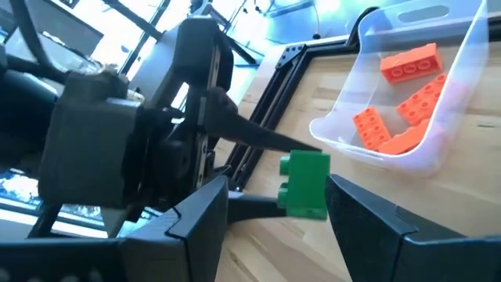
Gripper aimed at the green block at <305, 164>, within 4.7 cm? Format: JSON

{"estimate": true}

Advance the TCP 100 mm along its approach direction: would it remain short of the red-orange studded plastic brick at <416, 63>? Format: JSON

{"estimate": true}

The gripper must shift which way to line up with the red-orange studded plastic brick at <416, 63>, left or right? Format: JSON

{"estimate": "right"}

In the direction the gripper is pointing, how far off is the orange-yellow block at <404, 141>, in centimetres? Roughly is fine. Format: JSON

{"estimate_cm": 18}

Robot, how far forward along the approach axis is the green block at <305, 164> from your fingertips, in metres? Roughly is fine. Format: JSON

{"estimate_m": 0.04}

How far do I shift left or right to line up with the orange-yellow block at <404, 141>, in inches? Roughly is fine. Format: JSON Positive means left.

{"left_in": -6}

